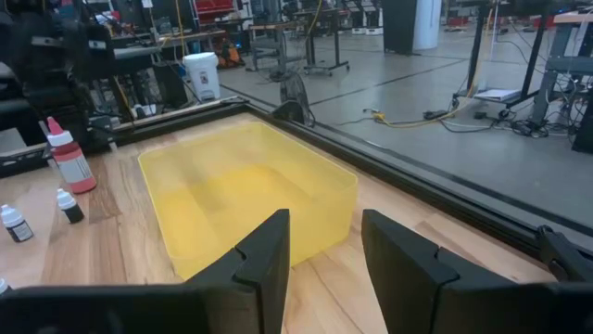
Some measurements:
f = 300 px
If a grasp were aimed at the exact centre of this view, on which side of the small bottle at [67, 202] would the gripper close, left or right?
right

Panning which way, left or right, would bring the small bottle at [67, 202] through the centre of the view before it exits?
left

